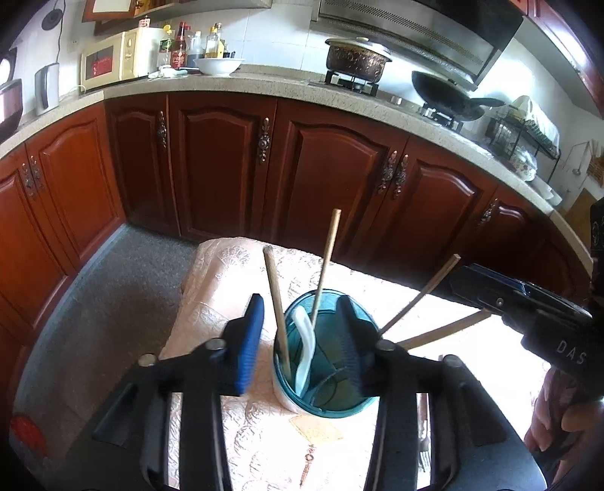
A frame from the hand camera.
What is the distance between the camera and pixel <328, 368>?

0.217 m

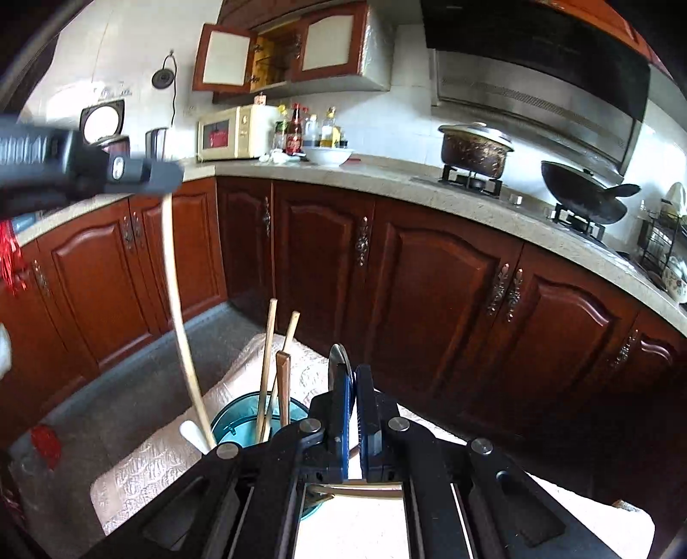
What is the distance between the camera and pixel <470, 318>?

0.669 m

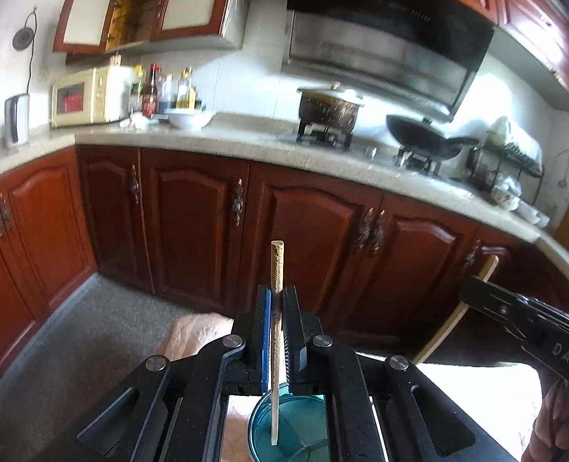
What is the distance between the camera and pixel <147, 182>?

0.760 m

